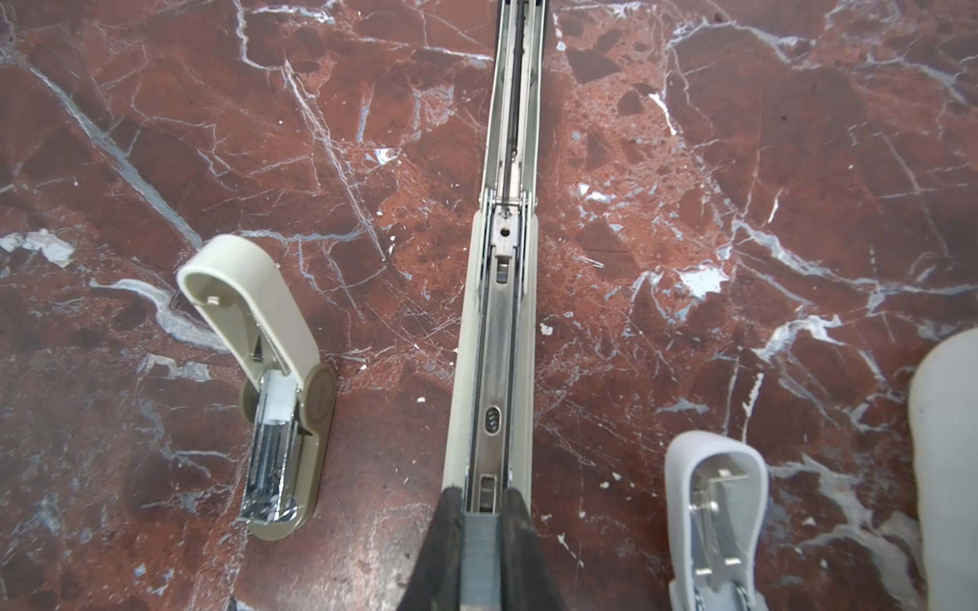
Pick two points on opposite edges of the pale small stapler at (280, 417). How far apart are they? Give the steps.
True size: about 10.8 cm
Opposite edges: (232, 235), (307, 519)
Apparent size = sqrt((307 - 232)^2 + (519 - 235)^2) = 294 px
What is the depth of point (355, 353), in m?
0.162
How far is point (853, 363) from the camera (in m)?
0.152
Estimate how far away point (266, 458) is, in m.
0.133
